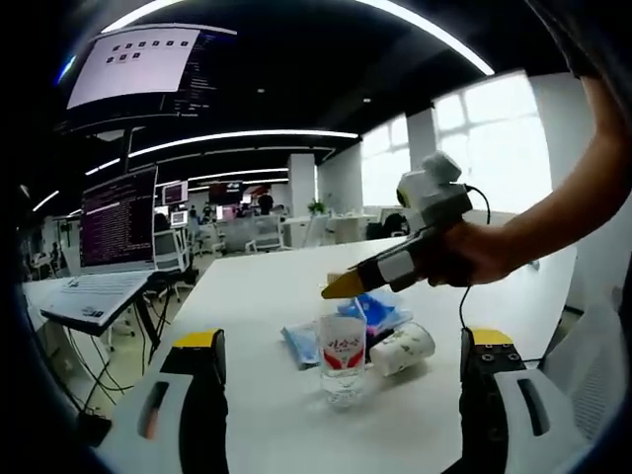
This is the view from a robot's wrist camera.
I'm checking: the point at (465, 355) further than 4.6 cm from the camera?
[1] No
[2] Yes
[2] Yes
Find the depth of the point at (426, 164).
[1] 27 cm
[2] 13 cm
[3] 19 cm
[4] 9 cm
[3] 19 cm
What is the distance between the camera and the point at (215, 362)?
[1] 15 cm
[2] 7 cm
[2] 7 cm
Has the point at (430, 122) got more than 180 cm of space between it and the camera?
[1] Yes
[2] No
[1] Yes
